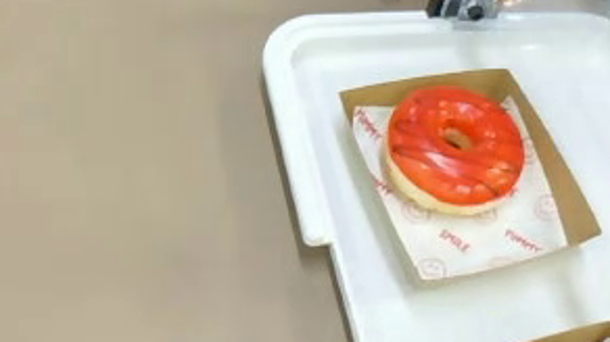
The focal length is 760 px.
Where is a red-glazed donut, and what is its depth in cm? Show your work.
Pixel: (454, 142)
Edges: (387, 150), (523, 150)
Size in pixels = 523 - 387 = 136 px
Real size ~ 8.8 cm
Distance from the camera = focal length * real size / size in pixels = 760 * 8.8 / 136 = 49.2 cm
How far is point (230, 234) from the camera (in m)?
0.446
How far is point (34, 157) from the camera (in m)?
0.445
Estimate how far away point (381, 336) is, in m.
0.414
